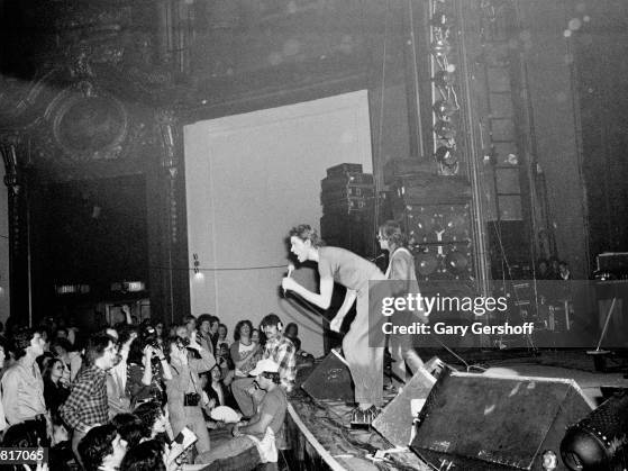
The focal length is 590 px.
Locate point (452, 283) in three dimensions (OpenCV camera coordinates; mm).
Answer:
(1496, 523, 6425)

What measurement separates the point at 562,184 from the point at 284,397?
6.38m

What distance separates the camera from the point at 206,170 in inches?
423

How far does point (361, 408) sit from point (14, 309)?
31.9 ft

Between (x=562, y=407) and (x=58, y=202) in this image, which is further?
(x=58, y=202)

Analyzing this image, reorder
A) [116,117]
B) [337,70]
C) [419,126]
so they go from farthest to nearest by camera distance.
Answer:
[116,117] → [337,70] → [419,126]

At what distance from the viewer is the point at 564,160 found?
349 inches

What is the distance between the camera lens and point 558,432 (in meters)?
2.18

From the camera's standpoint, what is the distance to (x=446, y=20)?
7.10 metres

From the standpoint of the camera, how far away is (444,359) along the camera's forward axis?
5891 mm

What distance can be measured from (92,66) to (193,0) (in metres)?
2.37

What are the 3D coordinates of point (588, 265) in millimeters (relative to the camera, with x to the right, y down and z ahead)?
(3931, 435, 8534)

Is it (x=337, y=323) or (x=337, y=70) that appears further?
(x=337, y=70)

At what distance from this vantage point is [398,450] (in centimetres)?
316

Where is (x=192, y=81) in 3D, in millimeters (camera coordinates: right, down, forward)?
(-2135, -2708, 10381)

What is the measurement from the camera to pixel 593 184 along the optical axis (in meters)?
8.64

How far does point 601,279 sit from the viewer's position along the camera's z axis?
20.0 feet

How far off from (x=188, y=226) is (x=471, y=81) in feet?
19.0

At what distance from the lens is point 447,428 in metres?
2.50

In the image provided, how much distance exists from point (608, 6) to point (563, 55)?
2.91ft

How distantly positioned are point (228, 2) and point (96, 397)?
800cm

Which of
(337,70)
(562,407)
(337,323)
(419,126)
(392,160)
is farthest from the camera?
(337,70)

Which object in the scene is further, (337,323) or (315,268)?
(315,268)
